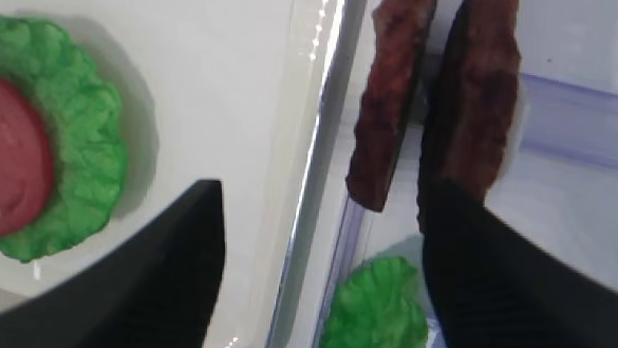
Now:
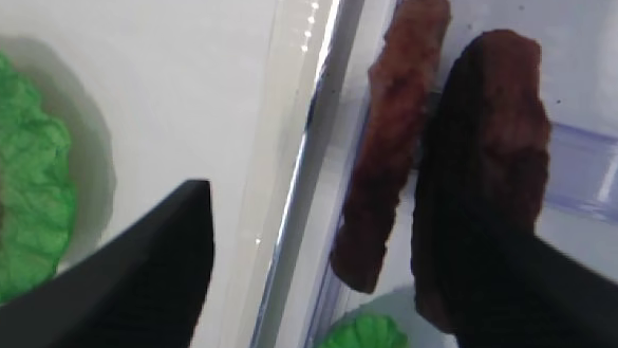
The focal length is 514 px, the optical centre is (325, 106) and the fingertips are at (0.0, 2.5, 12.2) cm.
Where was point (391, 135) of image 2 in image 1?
[391, 62]
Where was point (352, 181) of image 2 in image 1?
[361, 106]
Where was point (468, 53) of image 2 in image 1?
[460, 11]
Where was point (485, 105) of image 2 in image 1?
[468, 43]
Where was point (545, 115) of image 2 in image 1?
[517, 49]
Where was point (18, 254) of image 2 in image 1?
[76, 206]
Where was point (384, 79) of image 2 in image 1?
[384, 18]
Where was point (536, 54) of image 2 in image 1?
[513, 3]
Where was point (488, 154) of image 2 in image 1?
[468, 79]
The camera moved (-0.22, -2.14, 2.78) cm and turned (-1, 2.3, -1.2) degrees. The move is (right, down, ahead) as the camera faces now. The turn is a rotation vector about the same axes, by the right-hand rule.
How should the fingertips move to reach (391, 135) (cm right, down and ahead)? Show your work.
Same point in image 1: (391, 62)
Lens distortion: small
With the camera's turn undone = (391, 62) rotated by (1, -2.3, 1.2) degrees = (371, 54)
Shift in y = 54 - 135 = -81 px
Pixels from centre = 54 - 106 = -52 px
Depth = (focal length * move down - pixels from centre * move ahead) / shift = (514 * (-2.14) - (-52) * 2.78) / (-81) = (-1099.96 - (-144.56)) / (-81) = -955.4 / (-81) = 11.8 cm
Right of the camera = (x - centre x) * depth / focal length = (391 - 325) * 11.8 / 514 = 1.5 cm
Down from the camera = (y - centre y) * depth / focal length = (135 - 106) * 11.8 / 514 = 0.7 cm
From the fingertips = (right, down, depth) - fingertips = (1.5, 0.7, 11.8) - (0.0, 2.5, 12.2) = (1.5, -1.8, -0.4) cm
Between the fingers? no
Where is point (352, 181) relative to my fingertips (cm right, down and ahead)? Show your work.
Same point in image 1: (361, 106)
Lens distortion: small
With the camera's turn undone = (361, 106) rotated by (1, -2.3, 1.2) degrees = (340, 98)
Shift in y = 98 - 181 = -83 px
Pixels from centre = 98 - 106 = -8 px
Depth = (focal length * move down - pixels from centre * move ahead) / shift = (514 * (-2.14) - (-8) * 2.78) / (-83) = (-1099.96 - (-22.24)) / (-83) = -1077.72 / (-83) = 13.0 cm
Right of the camera = (x - centre x) * depth / focal length = (352 - 325) * 13.0 / 514 = 0.7 cm
Down from the camera = (y - centre y) * depth / focal length = (181 - 106) * 13.0 / 514 = 1.9 cm
From the fingertips = (right, down, depth) - fingertips = (0.7, 1.9, 13.0) - (0.0, 2.5, 12.2) = (0.7, -0.6, 0.8) cm
Between the fingers? maybe
